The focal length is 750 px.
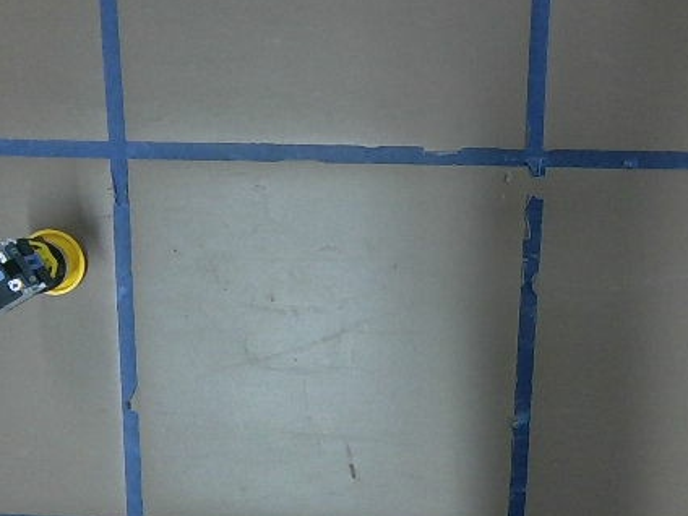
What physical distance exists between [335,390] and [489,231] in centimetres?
13.4

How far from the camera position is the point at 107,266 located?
1.504 feet

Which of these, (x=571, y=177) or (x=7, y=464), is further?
(x=7, y=464)

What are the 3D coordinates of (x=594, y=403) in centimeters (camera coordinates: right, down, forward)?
(15.0, 8.7, 43.9)

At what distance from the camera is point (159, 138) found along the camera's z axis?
44.1 cm

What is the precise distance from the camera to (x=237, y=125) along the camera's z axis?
1.427ft

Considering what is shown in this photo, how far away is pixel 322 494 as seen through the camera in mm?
469

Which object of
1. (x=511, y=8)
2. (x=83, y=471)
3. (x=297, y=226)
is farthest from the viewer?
(x=83, y=471)

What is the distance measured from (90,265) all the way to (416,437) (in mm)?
222

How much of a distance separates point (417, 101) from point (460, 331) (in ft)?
0.446

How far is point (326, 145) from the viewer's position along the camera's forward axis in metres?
0.430

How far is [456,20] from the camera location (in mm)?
411

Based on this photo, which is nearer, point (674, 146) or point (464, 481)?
point (674, 146)

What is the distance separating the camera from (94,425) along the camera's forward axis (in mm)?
478

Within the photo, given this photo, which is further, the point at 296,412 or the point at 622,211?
the point at 296,412

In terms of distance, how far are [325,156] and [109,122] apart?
0.413 ft

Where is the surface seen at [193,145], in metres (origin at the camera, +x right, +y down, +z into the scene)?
(-0.086, -0.065, 0.439)

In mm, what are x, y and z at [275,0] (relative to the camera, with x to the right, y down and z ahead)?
(-38, -142, 420)

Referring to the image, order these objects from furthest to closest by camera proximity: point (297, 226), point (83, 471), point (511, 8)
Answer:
point (83, 471), point (297, 226), point (511, 8)

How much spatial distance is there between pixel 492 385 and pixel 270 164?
0.607 ft

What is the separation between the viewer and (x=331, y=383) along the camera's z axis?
1.494 ft

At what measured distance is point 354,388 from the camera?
0.454 metres
